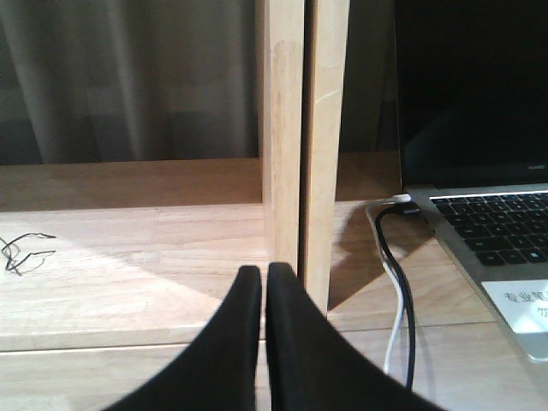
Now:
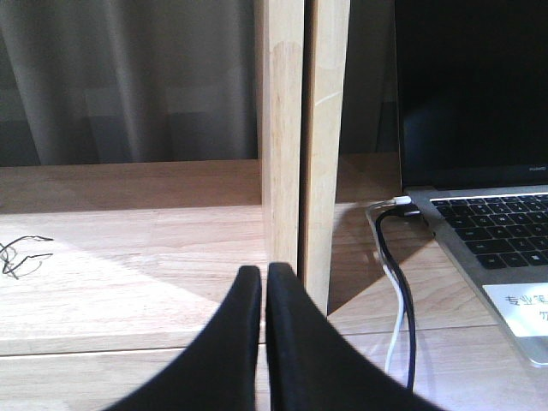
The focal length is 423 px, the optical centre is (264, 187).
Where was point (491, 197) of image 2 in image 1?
[491, 195]
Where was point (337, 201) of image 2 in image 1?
[337, 199]
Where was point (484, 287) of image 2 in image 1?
[483, 284]
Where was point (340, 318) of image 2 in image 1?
[340, 314]
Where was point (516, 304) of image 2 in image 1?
[515, 301]
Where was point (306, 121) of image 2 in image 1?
[306, 119]
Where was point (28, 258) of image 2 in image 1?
[31, 255]
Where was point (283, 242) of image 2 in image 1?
[284, 239]
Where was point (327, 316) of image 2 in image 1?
[327, 313]
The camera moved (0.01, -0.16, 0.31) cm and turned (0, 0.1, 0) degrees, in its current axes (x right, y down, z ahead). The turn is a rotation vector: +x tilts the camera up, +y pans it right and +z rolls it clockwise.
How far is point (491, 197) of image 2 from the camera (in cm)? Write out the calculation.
In image 1: (491, 195)
Lens distortion: small
Without the rotation = (491, 195) rotated by (0, -0.1, 0) degrees = (490, 195)
Shift in y = 195 - 197 = -2 px, too small to triangulate
Estimated depth ≈ 44.8 cm
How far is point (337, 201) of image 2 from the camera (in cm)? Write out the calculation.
In image 1: (337, 199)
Lens distortion: small
Without the rotation = (337, 199) rotated by (0, -0.1, 0) degrees = (336, 199)
Shift in y = 199 - 201 = -2 px, too small to triangulate
Estimated depth ≈ 47.5 cm
